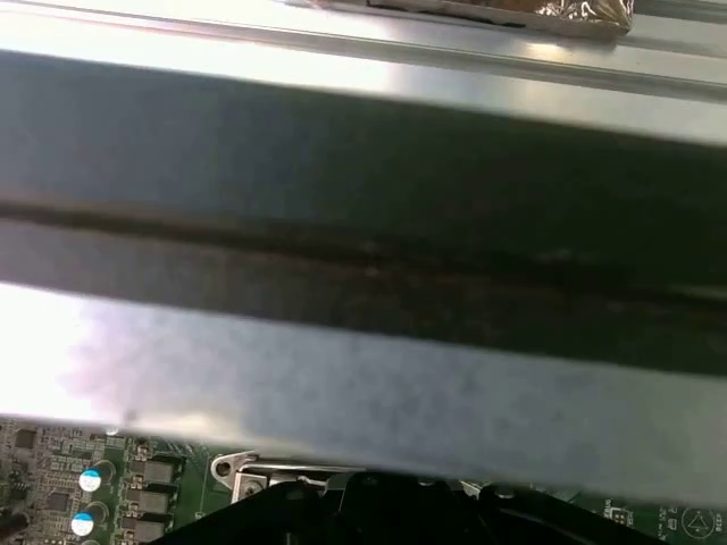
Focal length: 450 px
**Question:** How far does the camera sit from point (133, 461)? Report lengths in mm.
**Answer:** 169

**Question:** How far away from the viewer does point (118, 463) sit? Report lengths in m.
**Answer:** 0.169

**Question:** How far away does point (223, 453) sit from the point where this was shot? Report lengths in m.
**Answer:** 0.170

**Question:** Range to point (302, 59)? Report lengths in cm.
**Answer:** 21.1

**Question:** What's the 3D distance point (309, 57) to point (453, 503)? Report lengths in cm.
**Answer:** 19.6

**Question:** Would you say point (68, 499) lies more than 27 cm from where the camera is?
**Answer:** No

